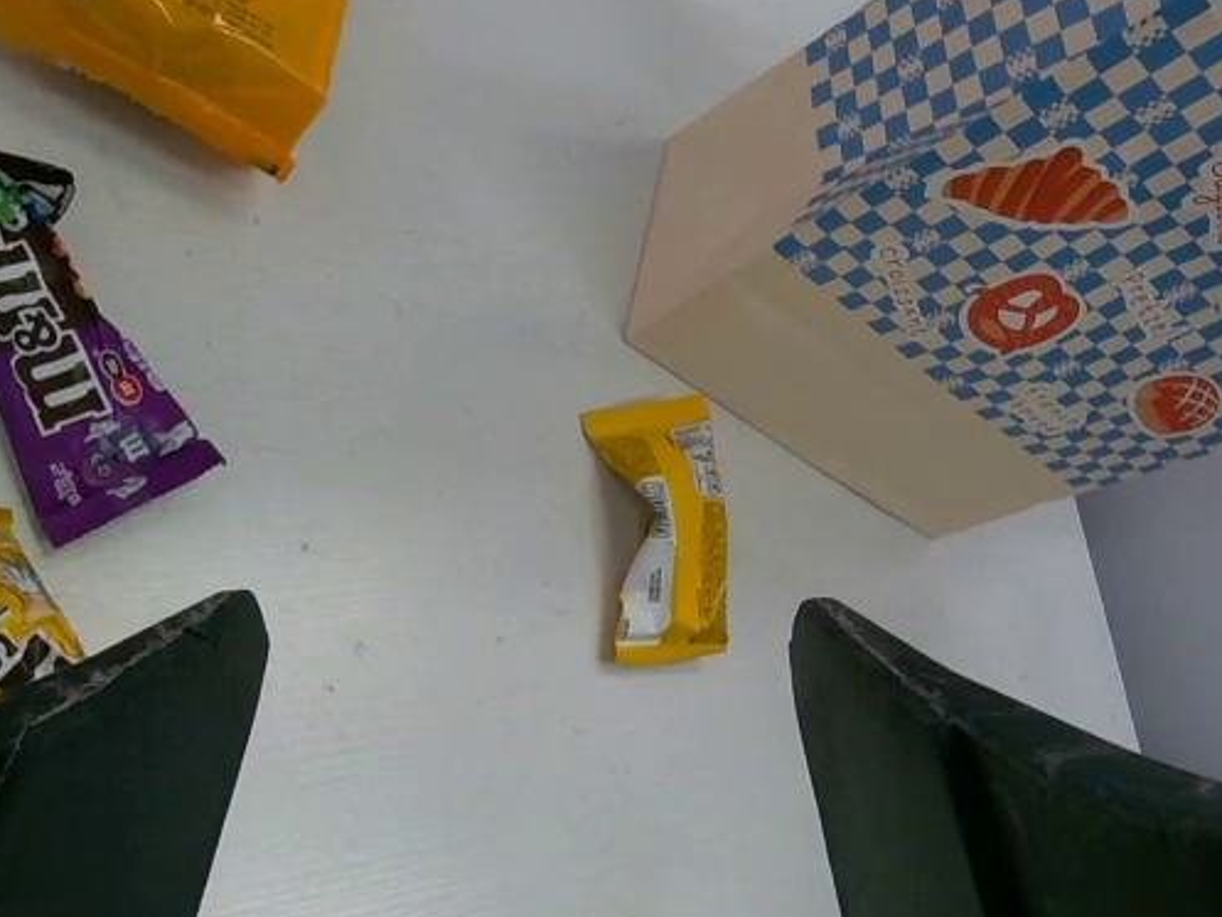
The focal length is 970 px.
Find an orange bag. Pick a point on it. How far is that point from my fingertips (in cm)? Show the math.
Where the fingertips would meet: pixel (521, 617), depth ≈ 14.9 cm
Orange bag: pixel (158, 8), depth ≈ 31.7 cm
Ahead = object depth − fingertip depth = 31.7 − 14.9 = 16.8 cm
Right of the fingertips ≈ -12.7 cm
Down from the fingertips ≈ -18.3 cm
Total distance = √(ahead² + right² + down²) = √(16.8² + (-12.7)² + (-18.3)²) = 27.9 cm
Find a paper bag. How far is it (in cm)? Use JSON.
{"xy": [1019, 229], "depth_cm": 39.1}
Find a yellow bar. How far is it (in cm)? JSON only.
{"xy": [662, 524], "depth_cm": 45.3}
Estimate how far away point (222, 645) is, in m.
0.133
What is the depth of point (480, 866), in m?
0.388
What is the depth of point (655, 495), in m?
0.456
